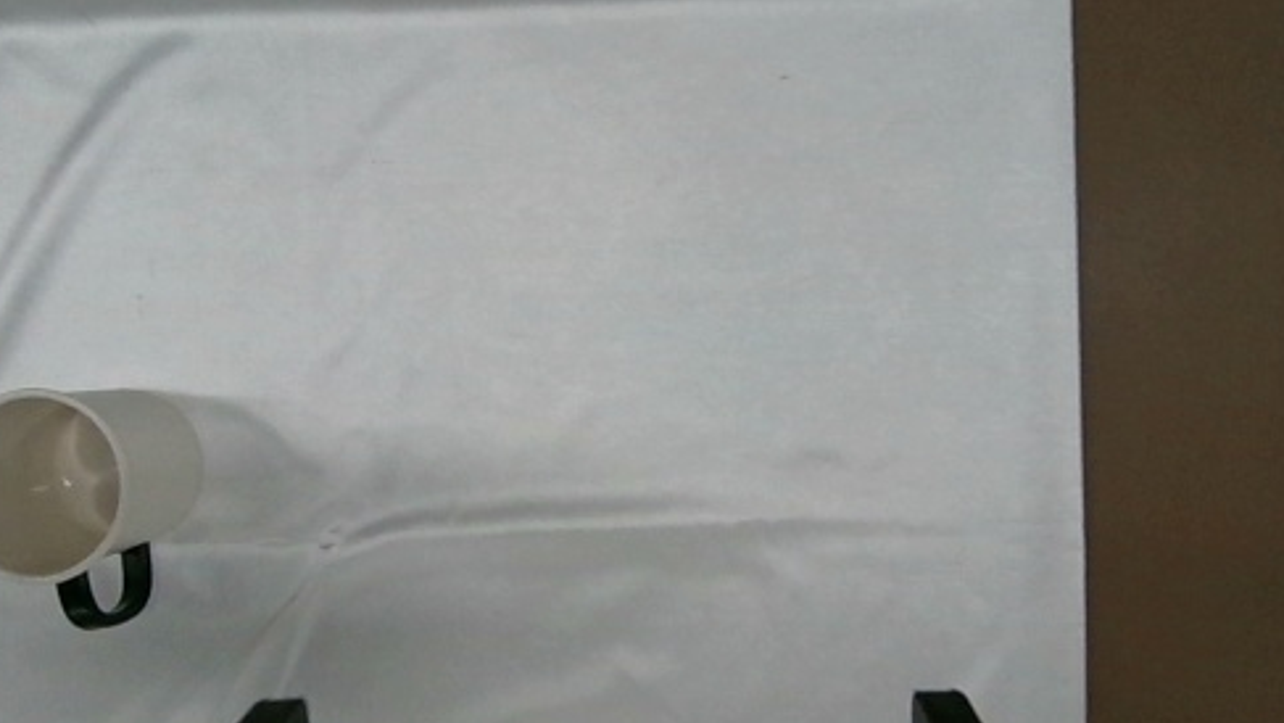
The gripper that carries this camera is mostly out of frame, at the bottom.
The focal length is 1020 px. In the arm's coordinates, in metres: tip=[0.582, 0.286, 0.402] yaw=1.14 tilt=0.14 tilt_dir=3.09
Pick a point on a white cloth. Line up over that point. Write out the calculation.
White cloth: pixel (599, 291)
Going straight down, the gripper lands at: (696, 455)
Error right in the picture ~ -0.053 m
Error up in the picture ~ 0.091 m
Picture right, in the arm's axes = (cos(yaw), sin(yaw)) = (cos(1.14), sin(1.14)) = (0.418, 0.909)
Picture up, in the arm's axes = (-sin(yaw), cos(yaw)) = (-0.909, 0.418)
Move = error right * picture right + error up * picture up = -0.053 * (0.418, 0.909) + 0.091 * (-0.909, 0.418) = (-0.105, -0.010) m
Goal = tip + move = (0.582, 0.286) + (-0.105, -0.010) = (0.477, 0.276) m
Distance to move = sqrt((-0.105)**2 + (-0.010)**2) = 0.105 m
Lined up before the move (within 0.02 m)? 0.105 >= 0.02, so no
